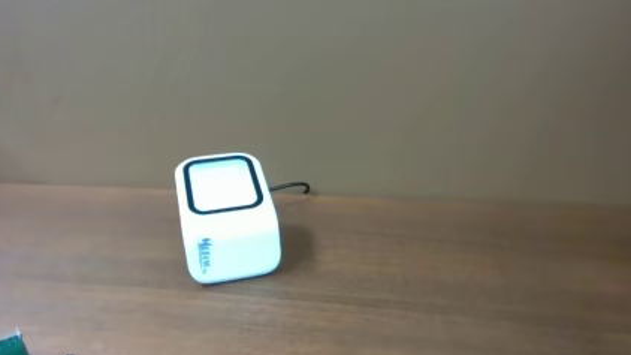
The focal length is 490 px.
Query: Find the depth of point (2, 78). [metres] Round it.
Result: 0.65
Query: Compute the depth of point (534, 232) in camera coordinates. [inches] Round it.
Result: 21
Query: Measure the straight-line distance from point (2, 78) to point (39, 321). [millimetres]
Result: 401
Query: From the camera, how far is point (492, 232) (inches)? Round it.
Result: 21
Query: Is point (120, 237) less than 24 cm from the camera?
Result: No.
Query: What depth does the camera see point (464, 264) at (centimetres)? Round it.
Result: 47
